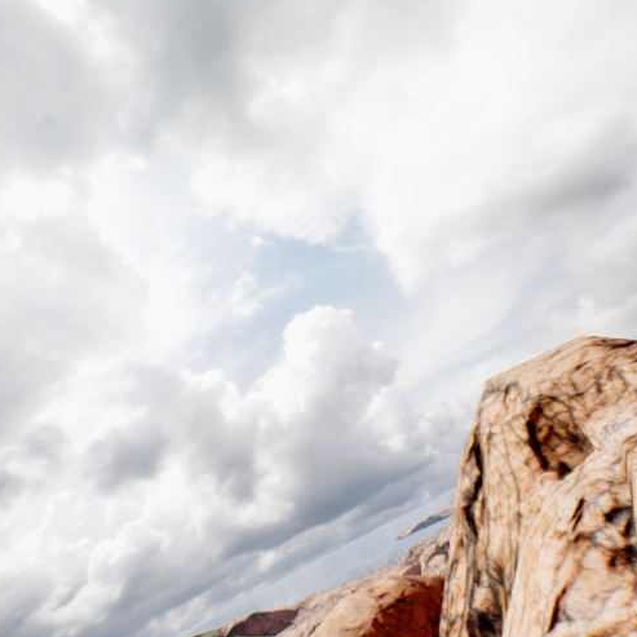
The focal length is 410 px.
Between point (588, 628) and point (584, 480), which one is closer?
point (588, 628)

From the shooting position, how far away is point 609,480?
10.4 metres

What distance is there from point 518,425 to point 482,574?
564cm

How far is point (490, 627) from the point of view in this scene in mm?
14801

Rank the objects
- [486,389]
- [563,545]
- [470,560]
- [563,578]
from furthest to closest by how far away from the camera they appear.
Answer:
[486,389], [470,560], [563,545], [563,578]

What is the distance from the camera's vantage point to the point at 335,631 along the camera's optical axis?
21686 millimetres

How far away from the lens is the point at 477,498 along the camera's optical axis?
55.1 feet

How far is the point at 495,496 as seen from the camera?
1553 centimetres

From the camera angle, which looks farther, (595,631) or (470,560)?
(470,560)

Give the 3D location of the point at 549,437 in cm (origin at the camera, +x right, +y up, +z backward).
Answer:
(735, -386, -1374)

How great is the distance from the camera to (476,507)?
16.7m

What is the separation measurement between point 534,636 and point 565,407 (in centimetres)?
677

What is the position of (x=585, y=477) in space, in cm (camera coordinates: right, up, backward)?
(683, -413, -1108)

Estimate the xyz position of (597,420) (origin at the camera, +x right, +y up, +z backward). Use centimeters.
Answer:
(783, -293, -1220)

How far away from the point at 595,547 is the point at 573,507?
139 cm

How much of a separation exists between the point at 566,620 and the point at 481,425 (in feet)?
30.1

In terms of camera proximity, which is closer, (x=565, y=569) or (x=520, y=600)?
(x=565, y=569)

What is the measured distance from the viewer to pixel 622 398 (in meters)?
11.9

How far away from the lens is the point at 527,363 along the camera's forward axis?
17.1 metres

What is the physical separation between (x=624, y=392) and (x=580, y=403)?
5.11 ft

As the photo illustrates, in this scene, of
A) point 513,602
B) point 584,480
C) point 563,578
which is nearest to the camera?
point 563,578

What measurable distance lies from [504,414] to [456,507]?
20.1ft

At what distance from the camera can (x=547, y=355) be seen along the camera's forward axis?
16.7 m
